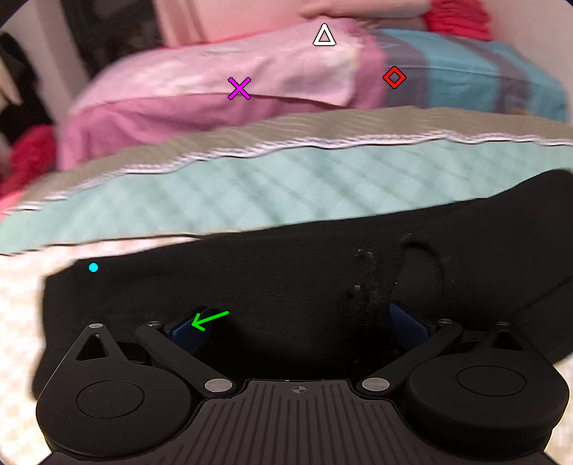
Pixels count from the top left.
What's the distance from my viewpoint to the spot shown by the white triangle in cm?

I'd estimate 62.9 centimeters.

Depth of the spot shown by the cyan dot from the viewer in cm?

Looks like 17.4 centimeters.

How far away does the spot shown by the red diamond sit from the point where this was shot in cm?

That's 56.3 centimeters.

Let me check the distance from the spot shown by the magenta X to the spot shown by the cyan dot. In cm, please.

Somewhere around 58.5 centimeters.

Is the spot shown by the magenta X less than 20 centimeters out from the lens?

No.

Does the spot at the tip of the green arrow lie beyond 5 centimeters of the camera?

Yes.

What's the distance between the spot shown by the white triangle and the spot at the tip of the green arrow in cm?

Straight line: 86.1 centimeters.

